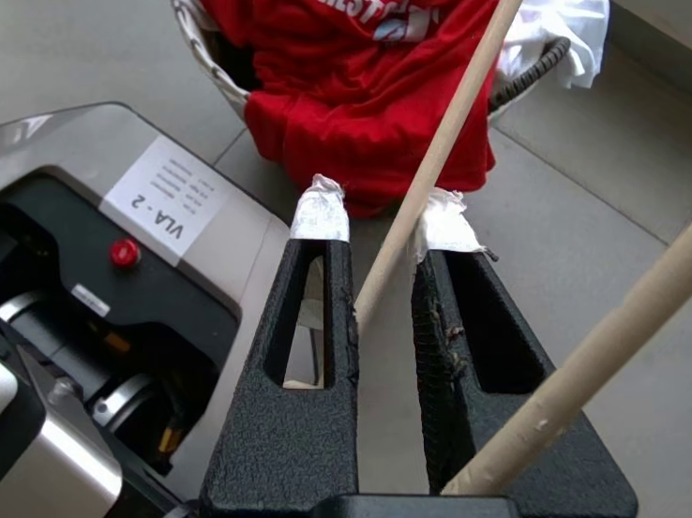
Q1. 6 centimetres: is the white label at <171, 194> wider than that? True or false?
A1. true

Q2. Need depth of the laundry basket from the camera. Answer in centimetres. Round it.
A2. Along the camera's viewing axis, the laundry basket is 59 centimetres out.

